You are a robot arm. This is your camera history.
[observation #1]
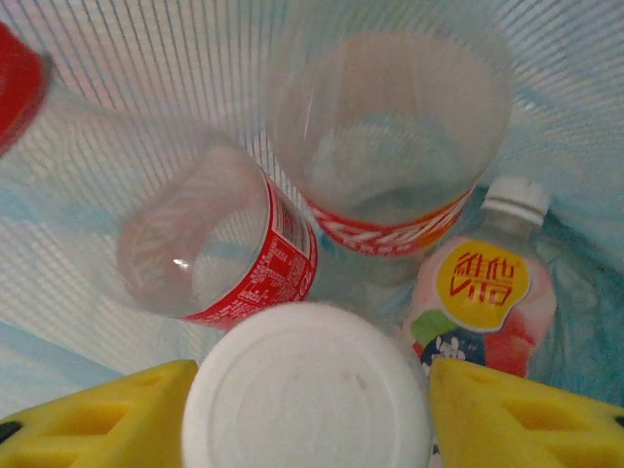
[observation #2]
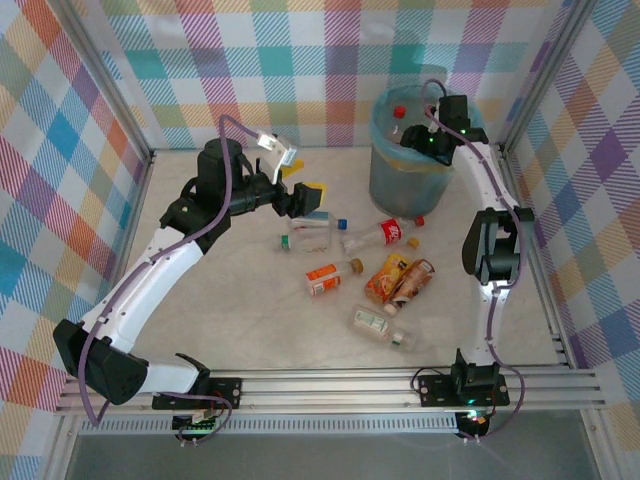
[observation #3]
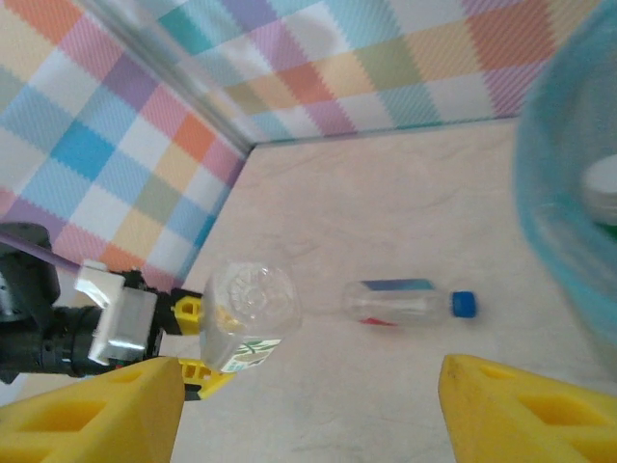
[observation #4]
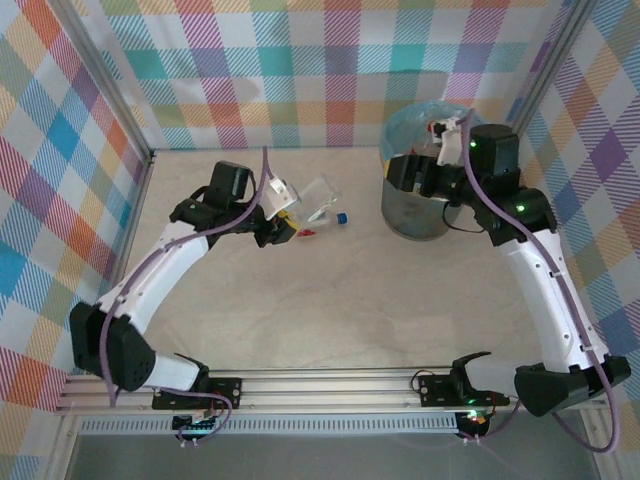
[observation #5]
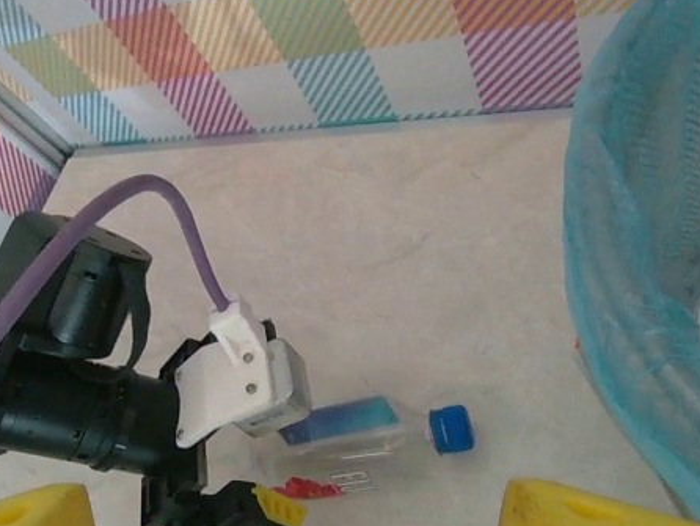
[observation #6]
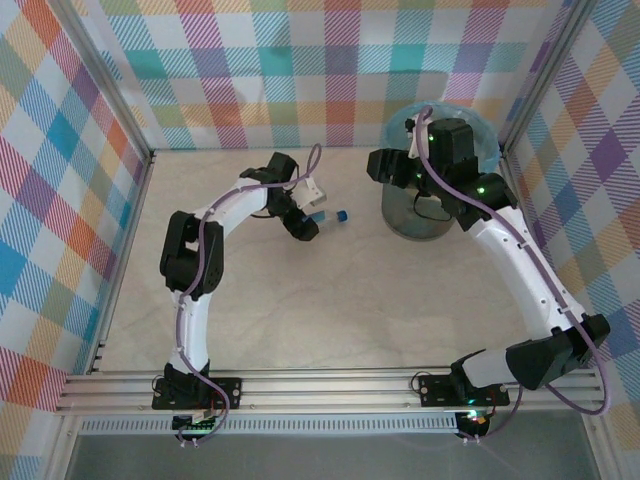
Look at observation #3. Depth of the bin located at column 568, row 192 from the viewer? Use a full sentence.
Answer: Looking through the camera, the bin located at column 568, row 192 is about 18.6 cm away.
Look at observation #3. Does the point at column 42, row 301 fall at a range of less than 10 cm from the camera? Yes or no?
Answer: No
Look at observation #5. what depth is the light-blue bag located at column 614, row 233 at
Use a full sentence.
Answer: The z-distance from the camera to the light-blue bag located at column 614, row 233 is 16.9 cm.
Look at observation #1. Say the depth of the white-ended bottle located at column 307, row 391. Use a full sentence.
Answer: Judging by eye, the white-ended bottle located at column 307, row 391 is 7.5 cm from the camera.
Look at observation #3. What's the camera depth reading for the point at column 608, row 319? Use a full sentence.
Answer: The z-distance from the camera to the point at column 608, row 319 is 15.4 cm.
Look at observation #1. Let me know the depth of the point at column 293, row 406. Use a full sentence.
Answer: The camera sees the point at column 293, row 406 at a depth of 7.4 cm.
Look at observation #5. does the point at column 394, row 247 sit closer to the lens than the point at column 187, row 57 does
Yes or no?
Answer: Yes
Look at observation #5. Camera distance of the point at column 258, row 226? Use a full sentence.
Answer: Along the camera's viewing axis, the point at column 258, row 226 is 62.0 cm out.
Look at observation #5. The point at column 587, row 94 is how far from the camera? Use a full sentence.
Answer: The distance from the camera to the point at column 587, row 94 is 19.5 cm.
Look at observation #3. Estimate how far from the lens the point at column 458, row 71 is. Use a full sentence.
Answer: The distance between the lens and the point at column 458, row 71 is 55.1 cm.
